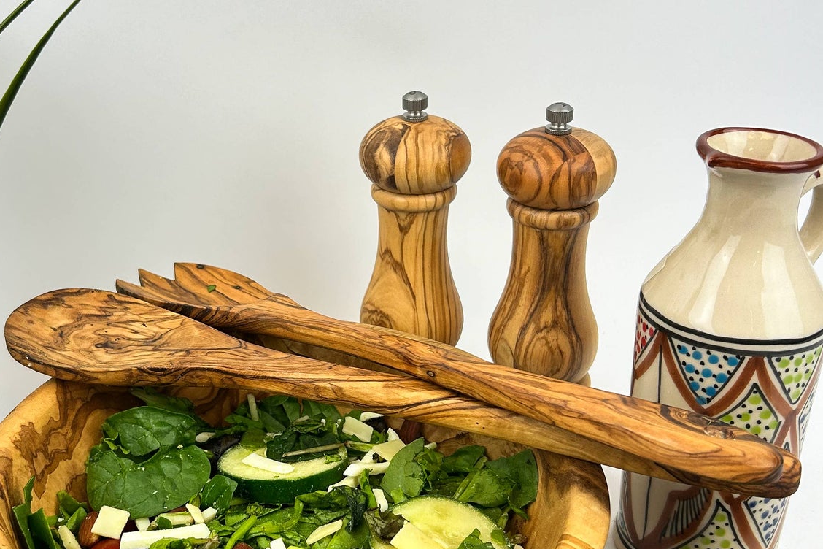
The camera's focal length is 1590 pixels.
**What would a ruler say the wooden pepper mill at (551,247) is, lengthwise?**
~11.4 centimeters

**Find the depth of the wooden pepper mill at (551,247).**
~66.0 centimeters

